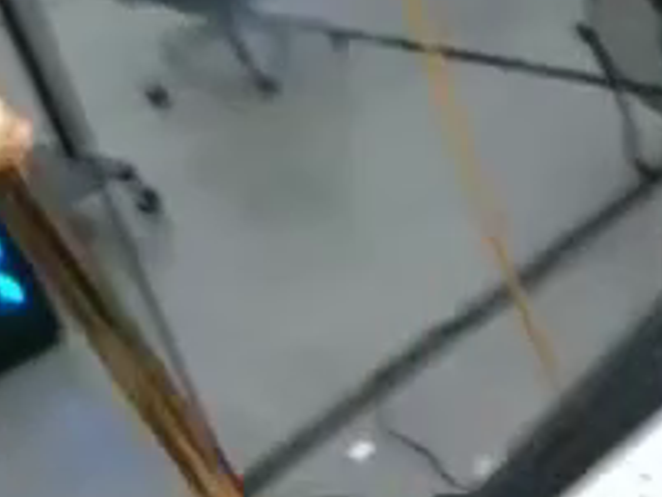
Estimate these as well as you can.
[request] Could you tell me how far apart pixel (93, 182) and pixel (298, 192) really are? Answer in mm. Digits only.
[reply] 550
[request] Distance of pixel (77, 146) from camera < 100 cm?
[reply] No.
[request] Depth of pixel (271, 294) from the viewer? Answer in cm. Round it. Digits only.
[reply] 252
